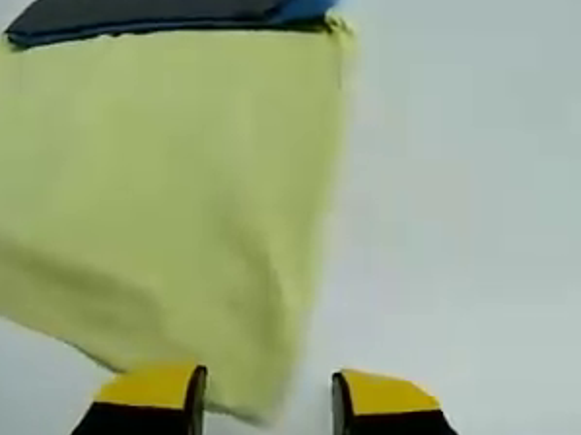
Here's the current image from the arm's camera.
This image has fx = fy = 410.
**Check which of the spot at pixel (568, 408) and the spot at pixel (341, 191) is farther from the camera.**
the spot at pixel (341, 191)

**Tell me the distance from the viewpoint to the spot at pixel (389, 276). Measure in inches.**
5.8 in

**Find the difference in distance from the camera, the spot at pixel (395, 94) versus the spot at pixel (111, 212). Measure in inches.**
1.6 in

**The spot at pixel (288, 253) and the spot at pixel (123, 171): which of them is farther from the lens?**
the spot at pixel (123, 171)

